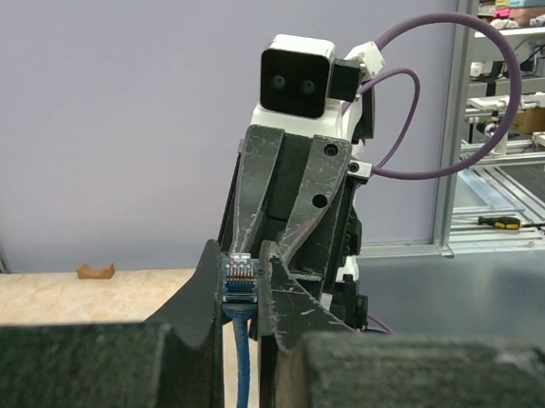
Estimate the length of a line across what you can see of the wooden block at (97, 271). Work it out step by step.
Real span ≈ 8.4 cm
Endpoints: (76, 271), (114, 271)
Span in the image = 114 − 76 = 38 px
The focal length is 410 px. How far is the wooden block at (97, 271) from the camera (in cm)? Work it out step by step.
Distance from the camera = focal length × real span / span in the image = 410 × 8.4 / 38 = 90.6 cm
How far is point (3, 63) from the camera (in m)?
0.79
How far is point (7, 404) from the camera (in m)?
0.03
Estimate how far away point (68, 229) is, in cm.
94.1
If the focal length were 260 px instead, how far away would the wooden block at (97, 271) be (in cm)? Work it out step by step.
Distance from the camera = focal length × real span / span in the image = 260 × 8.4 / 38 = 57.5 cm
